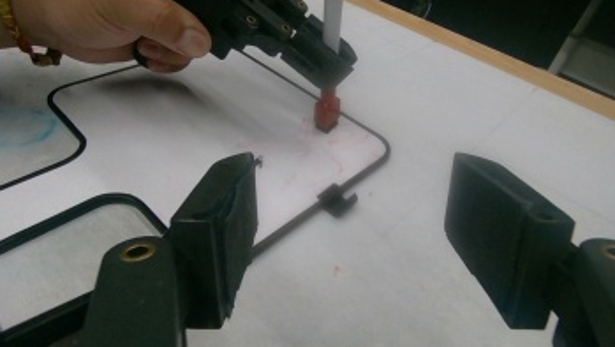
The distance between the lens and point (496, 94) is 0.358 m.
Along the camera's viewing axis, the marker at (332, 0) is 0.203 m out.
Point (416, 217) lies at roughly 0.232 m from the camera.
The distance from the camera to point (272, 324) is 0.174 m.
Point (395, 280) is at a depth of 0.198 m.
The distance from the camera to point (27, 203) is 0.206 m.
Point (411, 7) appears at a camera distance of 1.925 m.
